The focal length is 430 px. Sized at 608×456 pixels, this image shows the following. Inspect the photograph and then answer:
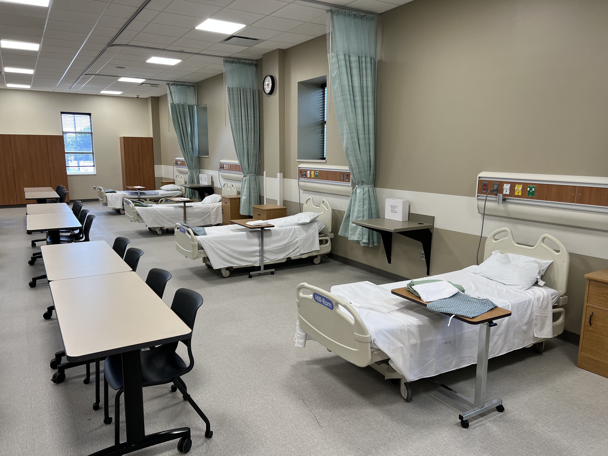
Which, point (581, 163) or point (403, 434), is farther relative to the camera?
point (581, 163)

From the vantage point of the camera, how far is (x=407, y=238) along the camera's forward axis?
4820mm

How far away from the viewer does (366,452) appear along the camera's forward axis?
2.18m

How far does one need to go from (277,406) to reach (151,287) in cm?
113

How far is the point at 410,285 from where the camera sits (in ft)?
9.01

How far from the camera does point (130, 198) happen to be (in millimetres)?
9312

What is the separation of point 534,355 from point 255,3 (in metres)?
4.24

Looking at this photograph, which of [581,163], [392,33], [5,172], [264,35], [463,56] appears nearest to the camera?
[581,163]

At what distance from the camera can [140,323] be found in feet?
6.83

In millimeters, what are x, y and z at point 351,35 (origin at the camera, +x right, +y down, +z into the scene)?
(519, -2098, 4676)

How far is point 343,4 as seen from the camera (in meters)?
4.59

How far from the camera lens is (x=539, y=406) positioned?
8.45ft

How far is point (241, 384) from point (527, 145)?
9.55 feet

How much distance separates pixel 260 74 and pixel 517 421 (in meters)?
6.30

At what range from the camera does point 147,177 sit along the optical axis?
12641 millimetres

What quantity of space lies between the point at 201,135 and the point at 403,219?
6977 millimetres

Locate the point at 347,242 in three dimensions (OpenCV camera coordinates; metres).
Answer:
(0.59, 0.19, 5.78)

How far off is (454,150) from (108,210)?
30.5 feet

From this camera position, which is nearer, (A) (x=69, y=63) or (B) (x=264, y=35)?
(B) (x=264, y=35)

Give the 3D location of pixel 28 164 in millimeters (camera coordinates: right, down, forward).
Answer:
(-7220, -1666, 11234)

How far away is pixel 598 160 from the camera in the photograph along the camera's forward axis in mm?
3094

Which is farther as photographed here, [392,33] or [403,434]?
[392,33]

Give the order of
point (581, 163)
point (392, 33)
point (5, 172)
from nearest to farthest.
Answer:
point (581, 163), point (392, 33), point (5, 172)
